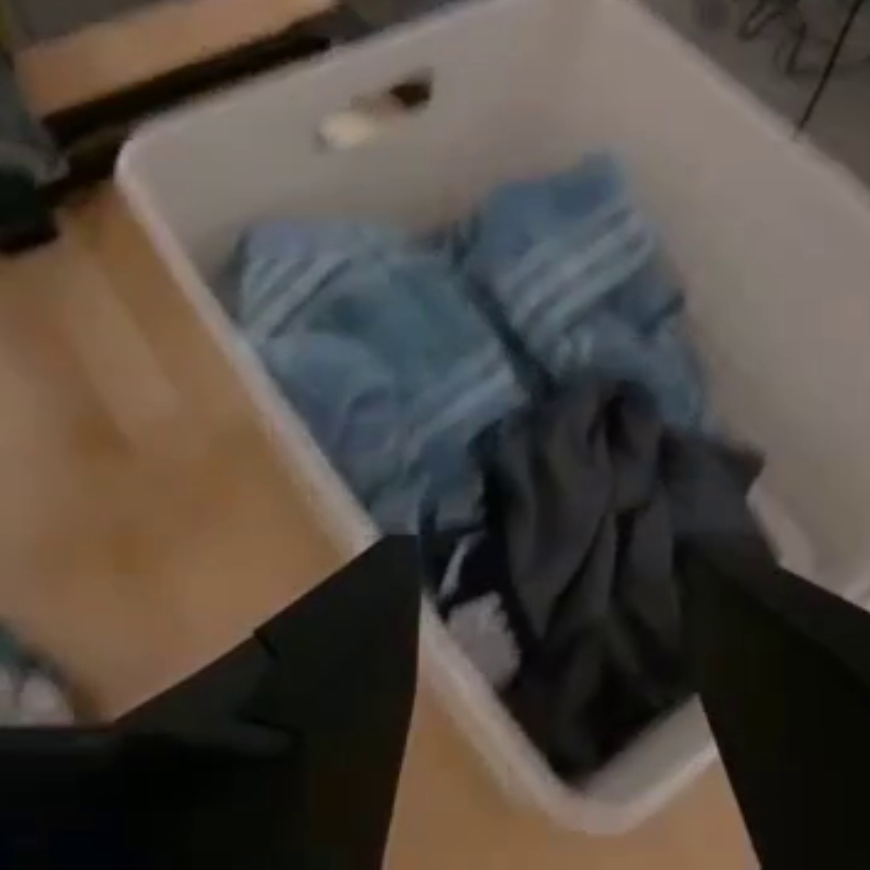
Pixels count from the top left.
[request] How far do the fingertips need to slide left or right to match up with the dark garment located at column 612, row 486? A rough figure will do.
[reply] 2 in right
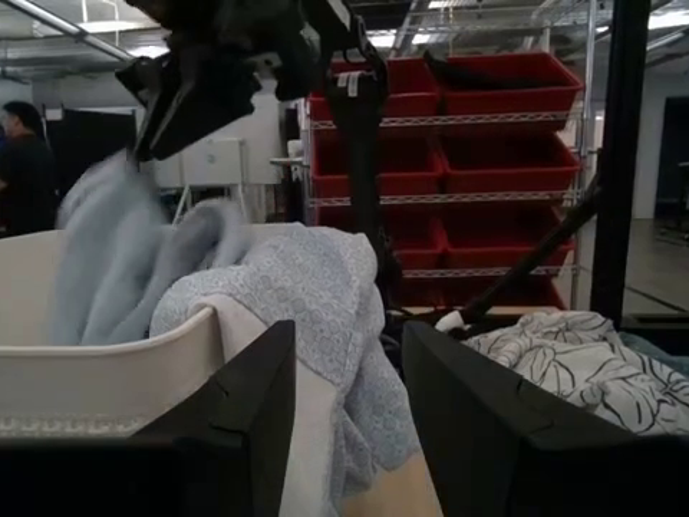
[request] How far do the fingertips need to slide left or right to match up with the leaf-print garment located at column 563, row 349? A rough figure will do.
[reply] 7 in right
